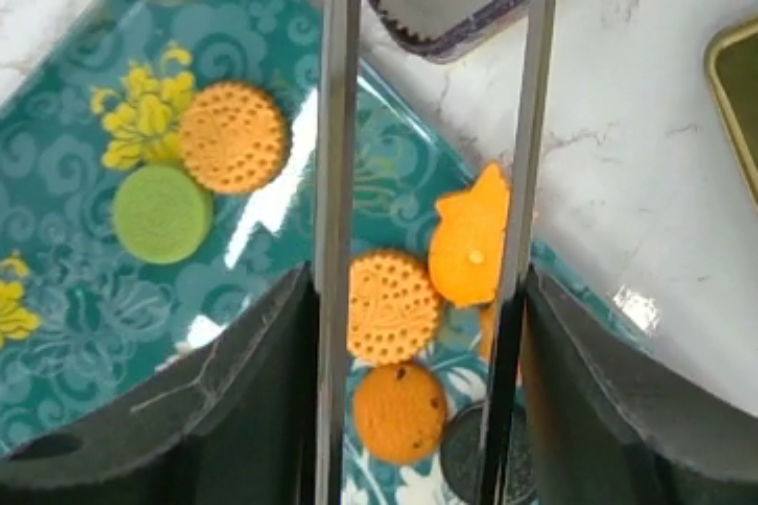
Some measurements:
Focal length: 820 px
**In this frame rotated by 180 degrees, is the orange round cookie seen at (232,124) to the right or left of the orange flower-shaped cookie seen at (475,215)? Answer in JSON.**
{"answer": "right"}

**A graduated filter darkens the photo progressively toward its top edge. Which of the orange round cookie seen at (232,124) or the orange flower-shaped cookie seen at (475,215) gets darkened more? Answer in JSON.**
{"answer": "the orange round cookie"}

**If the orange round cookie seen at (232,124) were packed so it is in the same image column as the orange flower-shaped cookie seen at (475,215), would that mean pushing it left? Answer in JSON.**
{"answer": "no"}

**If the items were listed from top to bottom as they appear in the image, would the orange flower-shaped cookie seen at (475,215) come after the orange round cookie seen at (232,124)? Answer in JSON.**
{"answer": "yes"}

